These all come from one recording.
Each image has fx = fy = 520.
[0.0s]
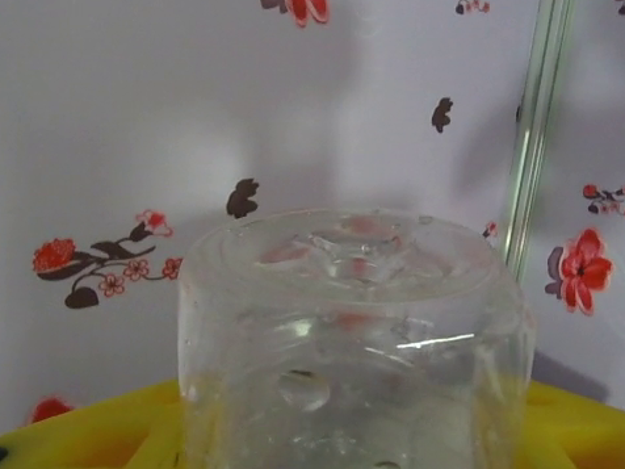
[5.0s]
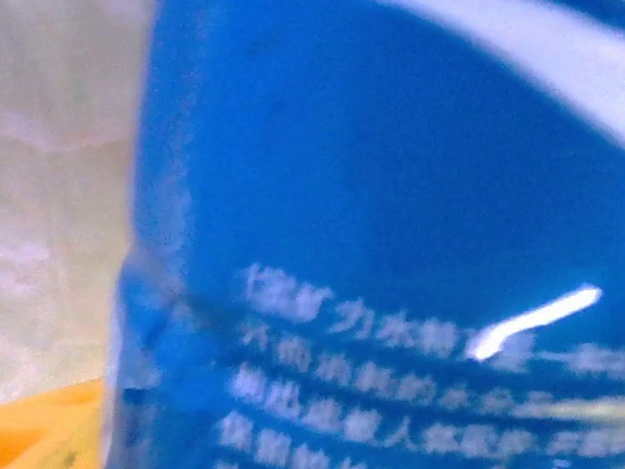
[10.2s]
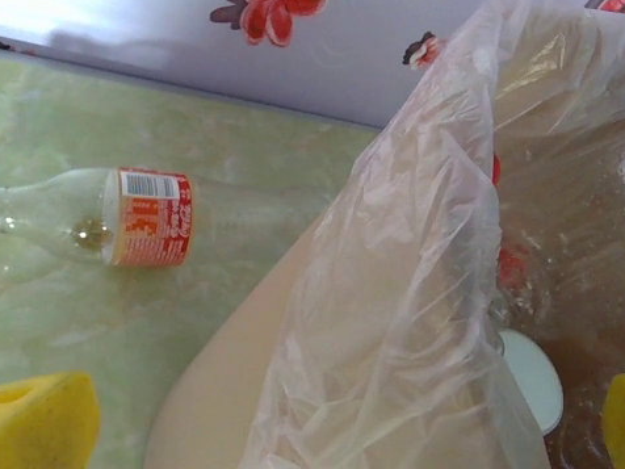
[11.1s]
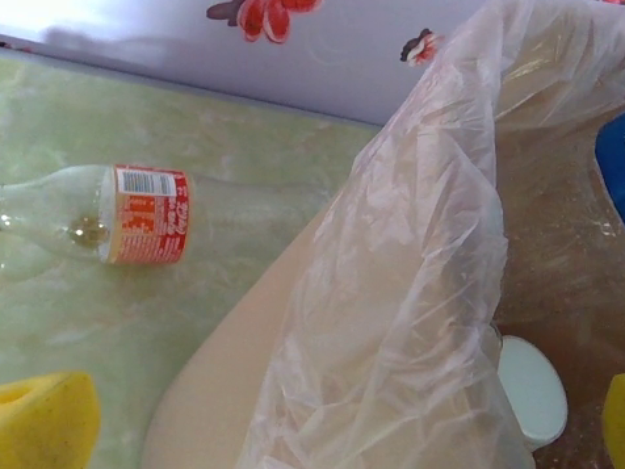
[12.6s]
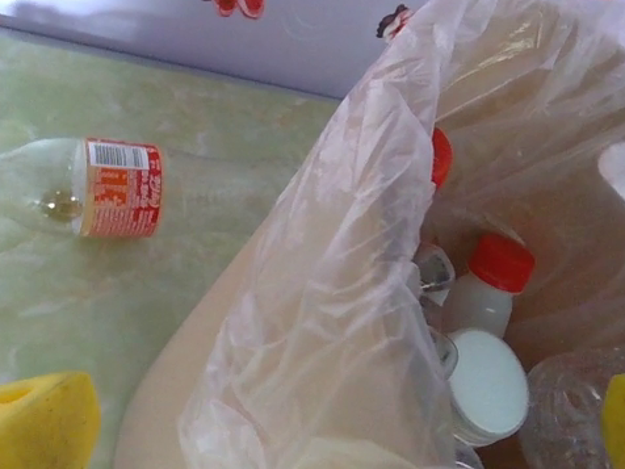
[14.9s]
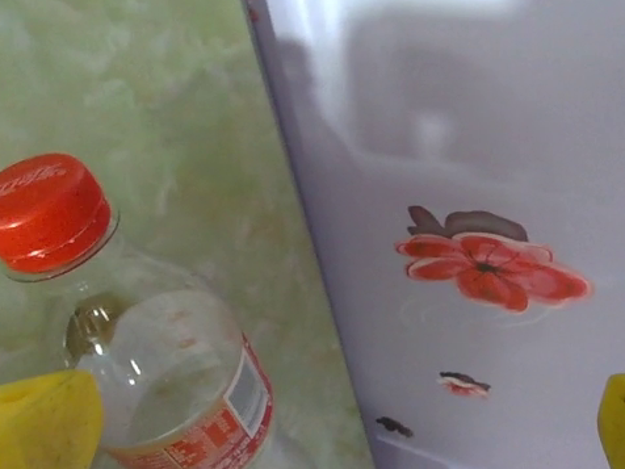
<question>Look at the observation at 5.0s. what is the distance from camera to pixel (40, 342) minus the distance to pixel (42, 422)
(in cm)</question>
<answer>2.2 cm.</answer>
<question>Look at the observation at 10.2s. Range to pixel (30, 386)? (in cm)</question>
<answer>8.8 cm.</answer>
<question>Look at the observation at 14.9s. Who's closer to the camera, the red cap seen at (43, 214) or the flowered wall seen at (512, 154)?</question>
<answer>The red cap.</answer>
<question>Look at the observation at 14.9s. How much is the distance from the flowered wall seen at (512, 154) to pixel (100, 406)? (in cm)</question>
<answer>22.6 cm.</answer>
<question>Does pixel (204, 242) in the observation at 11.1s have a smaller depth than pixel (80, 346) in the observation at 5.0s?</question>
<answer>No.</answer>
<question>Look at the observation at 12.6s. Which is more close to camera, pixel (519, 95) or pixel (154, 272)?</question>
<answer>Pixel (519, 95).</answer>
